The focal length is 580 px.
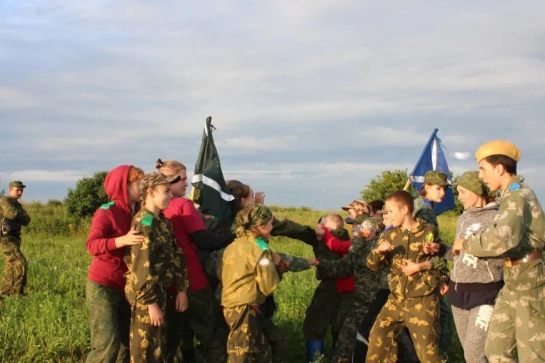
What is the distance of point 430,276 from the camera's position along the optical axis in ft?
15.8

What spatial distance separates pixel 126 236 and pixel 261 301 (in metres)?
1.23

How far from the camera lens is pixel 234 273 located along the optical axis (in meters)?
4.87

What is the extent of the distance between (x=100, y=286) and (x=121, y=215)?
615 millimetres

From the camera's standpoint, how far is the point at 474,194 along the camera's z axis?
4.65 meters

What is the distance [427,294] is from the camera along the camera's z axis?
4.80 m

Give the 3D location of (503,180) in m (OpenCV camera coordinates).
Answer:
(1.69, -0.01, 4.21)

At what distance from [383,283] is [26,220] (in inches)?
325

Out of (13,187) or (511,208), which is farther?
(13,187)

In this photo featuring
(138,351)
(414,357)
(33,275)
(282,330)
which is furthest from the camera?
(33,275)

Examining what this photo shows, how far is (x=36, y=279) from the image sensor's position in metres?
10.5

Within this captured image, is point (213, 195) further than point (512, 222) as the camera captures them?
Yes

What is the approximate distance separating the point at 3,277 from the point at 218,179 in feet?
19.9

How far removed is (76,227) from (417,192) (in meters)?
21.9

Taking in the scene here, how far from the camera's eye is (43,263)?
500 inches

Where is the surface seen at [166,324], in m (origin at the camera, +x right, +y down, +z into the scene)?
(-0.93, 1.25, 5.05)

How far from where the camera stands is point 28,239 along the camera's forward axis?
21998 mm

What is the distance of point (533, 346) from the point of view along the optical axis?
3931 millimetres

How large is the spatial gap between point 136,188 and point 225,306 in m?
1.26

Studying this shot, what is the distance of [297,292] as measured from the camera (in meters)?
8.95

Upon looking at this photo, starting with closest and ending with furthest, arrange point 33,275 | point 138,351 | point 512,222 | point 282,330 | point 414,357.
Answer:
point 512,222 → point 138,351 → point 414,357 → point 282,330 → point 33,275

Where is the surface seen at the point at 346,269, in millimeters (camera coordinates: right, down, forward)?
(726, 867, 5681)

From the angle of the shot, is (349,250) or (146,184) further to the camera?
(349,250)
